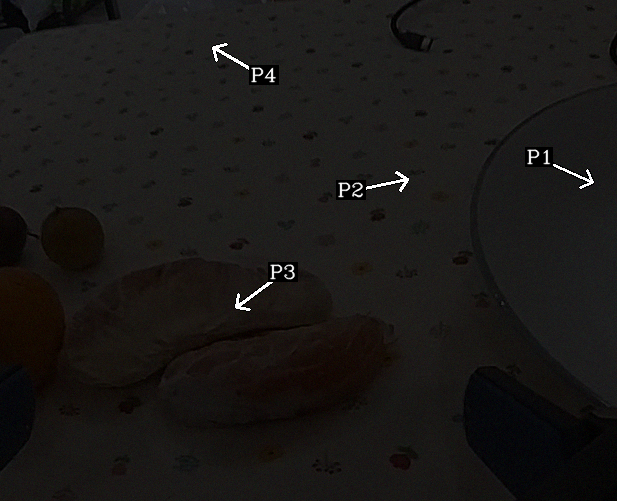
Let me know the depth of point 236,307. Roughly 23.2 centimeters from the viewpoint.
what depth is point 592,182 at Maybe 25.2 centimeters.
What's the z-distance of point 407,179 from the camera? About 30.4 centimeters.
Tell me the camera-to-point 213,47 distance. Looks like 48.1 centimeters.
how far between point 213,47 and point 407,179 About 23.5 centimeters, straight-line.
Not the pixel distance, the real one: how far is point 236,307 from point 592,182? Roughly 13.8 centimeters in a straight line.
